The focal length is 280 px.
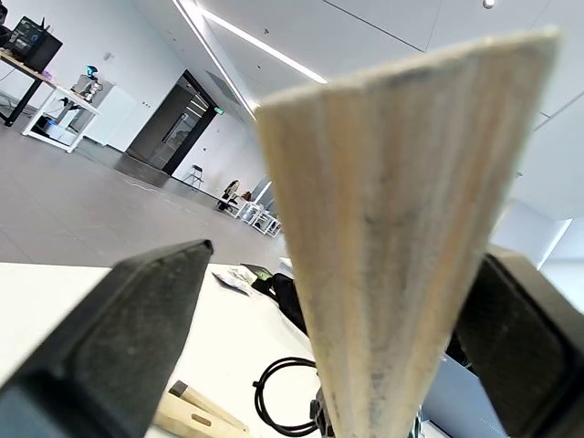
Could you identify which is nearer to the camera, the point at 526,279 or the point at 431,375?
the point at 526,279

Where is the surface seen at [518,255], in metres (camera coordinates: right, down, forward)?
(0.047, 0.005, 0.062)

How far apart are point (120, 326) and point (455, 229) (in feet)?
0.226

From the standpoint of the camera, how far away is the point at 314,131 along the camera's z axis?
46mm

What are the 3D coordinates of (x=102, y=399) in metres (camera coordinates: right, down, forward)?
(-0.039, 0.031, 0.051)

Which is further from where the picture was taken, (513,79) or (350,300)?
(350,300)

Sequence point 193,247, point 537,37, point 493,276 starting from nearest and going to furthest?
point 537,37
point 493,276
point 193,247

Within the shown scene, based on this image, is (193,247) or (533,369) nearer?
(533,369)

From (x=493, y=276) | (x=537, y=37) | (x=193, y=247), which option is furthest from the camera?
(x=193, y=247)

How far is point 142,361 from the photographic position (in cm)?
6.3

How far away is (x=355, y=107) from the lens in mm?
43

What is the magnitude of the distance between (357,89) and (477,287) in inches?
2.10

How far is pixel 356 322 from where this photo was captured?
0.219 feet

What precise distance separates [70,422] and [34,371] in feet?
0.041

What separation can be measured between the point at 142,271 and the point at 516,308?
7.9cm

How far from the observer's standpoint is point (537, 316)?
50 millimetres

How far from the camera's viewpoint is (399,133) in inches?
1.77

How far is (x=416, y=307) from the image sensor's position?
2.48 inches

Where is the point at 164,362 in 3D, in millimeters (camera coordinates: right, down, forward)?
(-37, 33, 71)

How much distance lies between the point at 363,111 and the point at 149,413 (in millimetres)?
82

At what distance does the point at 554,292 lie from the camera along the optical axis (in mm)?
53

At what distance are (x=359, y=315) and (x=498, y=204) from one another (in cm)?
3.7

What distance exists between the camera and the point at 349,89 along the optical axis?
0.139 feet
